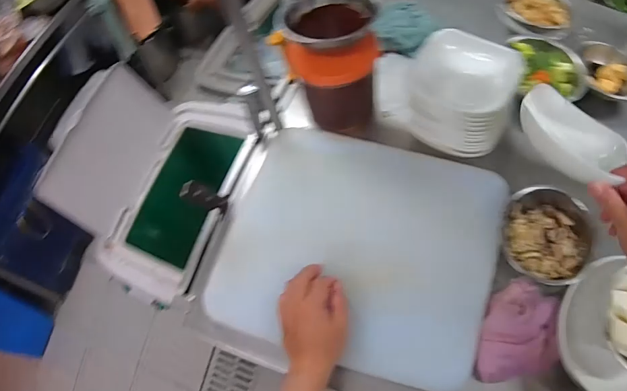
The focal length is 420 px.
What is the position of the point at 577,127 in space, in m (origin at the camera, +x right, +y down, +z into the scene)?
(0.309, -0.087, 0.416)

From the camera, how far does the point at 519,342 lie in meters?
0.479

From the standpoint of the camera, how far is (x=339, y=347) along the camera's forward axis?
50.1 cm

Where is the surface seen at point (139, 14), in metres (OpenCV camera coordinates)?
(-0.845, -0.829, 1.678)

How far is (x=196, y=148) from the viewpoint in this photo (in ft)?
3.730

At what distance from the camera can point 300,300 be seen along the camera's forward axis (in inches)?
20.06

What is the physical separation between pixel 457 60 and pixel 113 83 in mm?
780

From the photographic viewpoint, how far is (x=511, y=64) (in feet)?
1.745

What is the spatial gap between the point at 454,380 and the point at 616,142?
41.5 centimetres

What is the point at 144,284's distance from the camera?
84.5cm

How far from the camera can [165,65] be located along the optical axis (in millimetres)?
2363

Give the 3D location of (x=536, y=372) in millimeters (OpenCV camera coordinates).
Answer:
(299, 248, 474)

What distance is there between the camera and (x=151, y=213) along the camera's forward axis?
1.139 meters

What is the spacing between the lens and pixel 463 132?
587 mm
